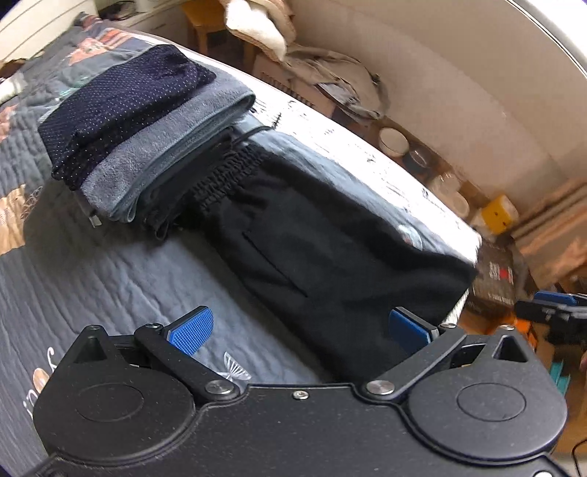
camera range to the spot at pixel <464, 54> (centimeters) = 63.1
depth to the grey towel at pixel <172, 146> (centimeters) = 33.3
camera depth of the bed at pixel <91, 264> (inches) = 11.7
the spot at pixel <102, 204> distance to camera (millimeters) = 279
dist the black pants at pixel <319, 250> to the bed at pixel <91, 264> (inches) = 12.6
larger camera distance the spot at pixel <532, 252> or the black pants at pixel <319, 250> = spot at pixel <532, 252>
